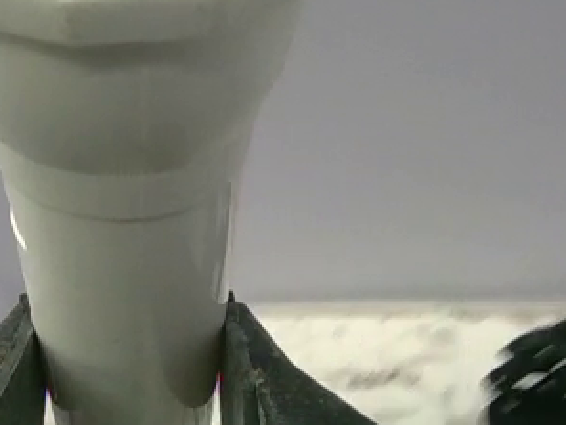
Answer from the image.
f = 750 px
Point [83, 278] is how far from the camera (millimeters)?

It's about 100 mm away.

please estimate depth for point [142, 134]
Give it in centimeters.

Estimated at 8.1 cm.

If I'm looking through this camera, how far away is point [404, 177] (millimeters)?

It's 661 mm away.

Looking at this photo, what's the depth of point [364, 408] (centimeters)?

That's 72.8 cm.

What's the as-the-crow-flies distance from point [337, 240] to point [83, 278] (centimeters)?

Close to 65.8 cm.

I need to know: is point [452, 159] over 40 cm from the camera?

yes

